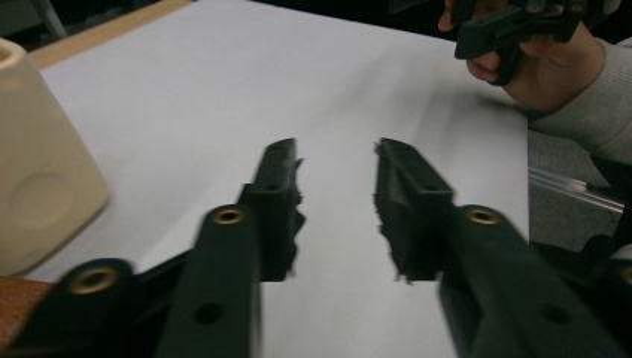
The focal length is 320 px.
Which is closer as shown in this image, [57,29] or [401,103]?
[401,103]

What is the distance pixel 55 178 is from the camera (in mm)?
184

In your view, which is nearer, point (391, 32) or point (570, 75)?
point (570, 75)

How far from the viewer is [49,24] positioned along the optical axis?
1.418 m

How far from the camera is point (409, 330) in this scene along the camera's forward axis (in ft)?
0.596

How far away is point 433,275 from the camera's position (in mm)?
86

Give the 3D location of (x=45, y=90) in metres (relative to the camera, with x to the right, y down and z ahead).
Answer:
(-0.143, -0.047, 0.170)

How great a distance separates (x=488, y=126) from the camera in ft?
1.055

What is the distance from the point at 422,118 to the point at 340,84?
0.325ft

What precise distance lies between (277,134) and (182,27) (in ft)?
0.916

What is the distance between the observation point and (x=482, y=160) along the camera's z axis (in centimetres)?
28.5

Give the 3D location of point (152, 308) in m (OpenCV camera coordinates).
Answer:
(-0.033, 0.026, 0.065)

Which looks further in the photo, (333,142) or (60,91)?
(60,91)

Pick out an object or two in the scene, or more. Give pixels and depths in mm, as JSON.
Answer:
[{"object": "cup", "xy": [39, 160], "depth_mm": 172}]

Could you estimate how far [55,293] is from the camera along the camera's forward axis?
5.6cm

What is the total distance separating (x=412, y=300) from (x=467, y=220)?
0.452ft

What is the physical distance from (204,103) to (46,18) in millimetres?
1644

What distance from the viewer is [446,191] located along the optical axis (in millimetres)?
78
